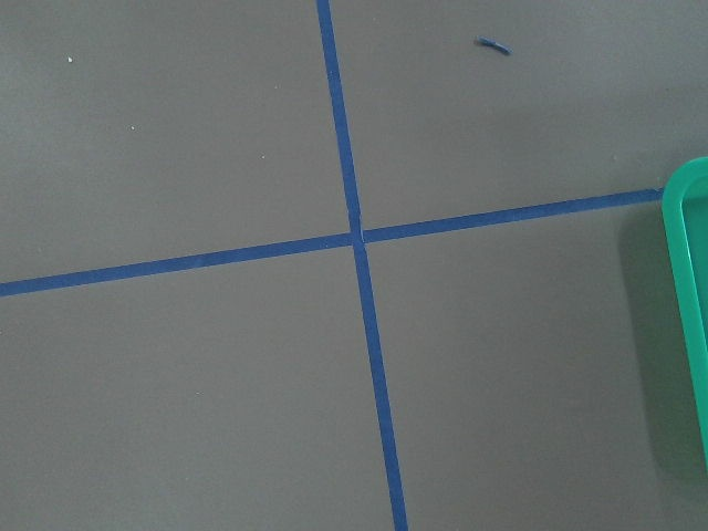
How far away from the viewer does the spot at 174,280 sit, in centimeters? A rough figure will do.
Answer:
39 cm
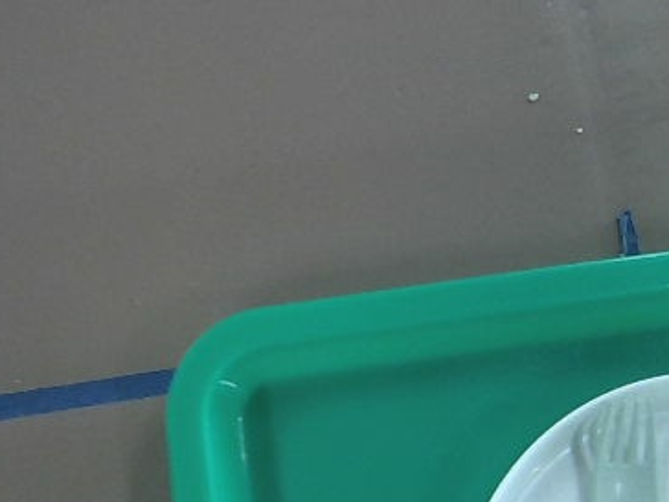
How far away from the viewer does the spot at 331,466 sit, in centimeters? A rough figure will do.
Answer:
32 cm
